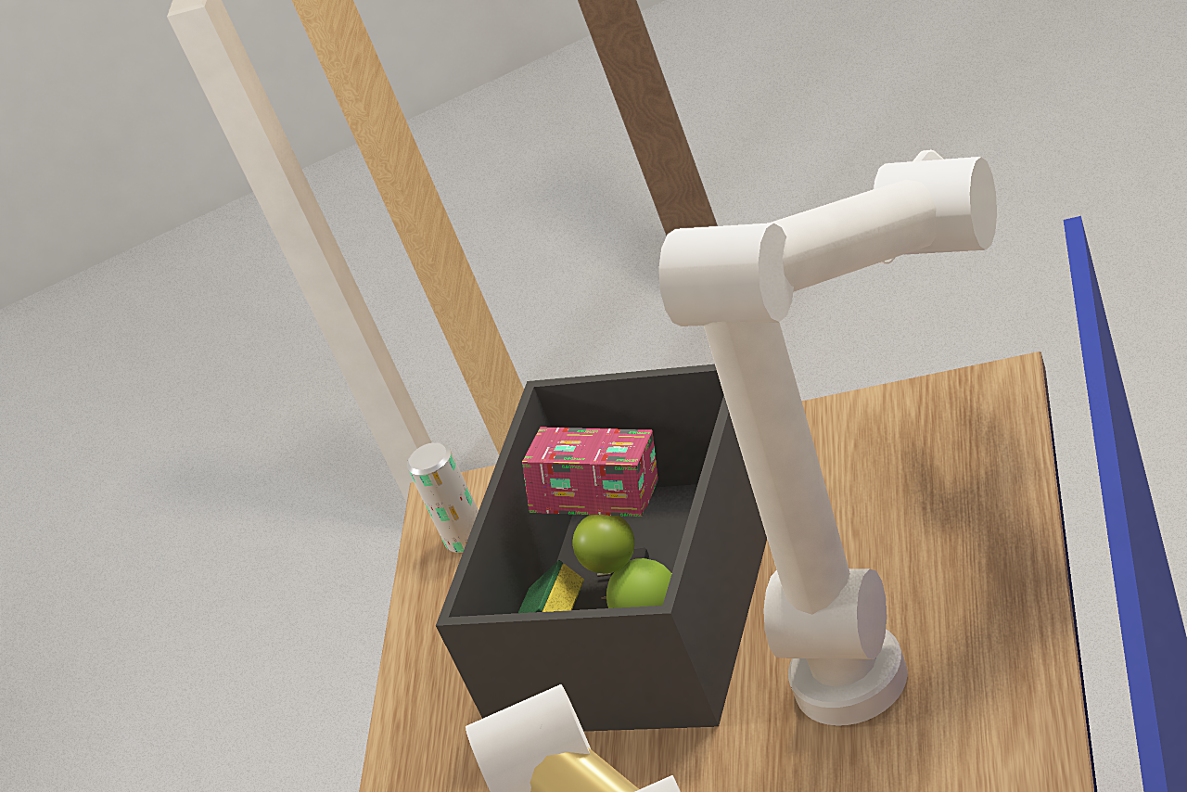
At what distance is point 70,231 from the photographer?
5.449m

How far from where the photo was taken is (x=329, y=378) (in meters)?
4.913

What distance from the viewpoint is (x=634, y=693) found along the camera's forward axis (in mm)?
2659

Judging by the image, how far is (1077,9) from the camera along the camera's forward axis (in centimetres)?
505.9

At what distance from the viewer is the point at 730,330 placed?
237.2 centimetres

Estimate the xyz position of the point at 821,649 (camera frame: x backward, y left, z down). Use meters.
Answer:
(-2.557, -0.226, 0.252)

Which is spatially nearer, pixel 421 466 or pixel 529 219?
pixel 421 466

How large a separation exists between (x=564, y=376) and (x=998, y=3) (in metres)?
1.242

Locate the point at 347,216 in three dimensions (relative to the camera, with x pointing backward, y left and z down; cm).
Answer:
(-533.5, 51.0, -37.1)

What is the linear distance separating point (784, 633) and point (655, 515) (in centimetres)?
41.3

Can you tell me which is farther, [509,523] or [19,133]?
[19,133]

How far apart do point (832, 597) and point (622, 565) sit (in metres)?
0.301

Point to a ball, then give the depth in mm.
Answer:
(604, 542), 2737 mm

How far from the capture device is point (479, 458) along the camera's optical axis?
4.579 m

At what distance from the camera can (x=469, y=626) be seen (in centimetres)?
264.8

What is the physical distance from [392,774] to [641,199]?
242.8cm

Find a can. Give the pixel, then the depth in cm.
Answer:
(443, 493), 294.4 cm

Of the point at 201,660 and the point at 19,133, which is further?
the point at 19,133

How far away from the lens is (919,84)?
5035 mm
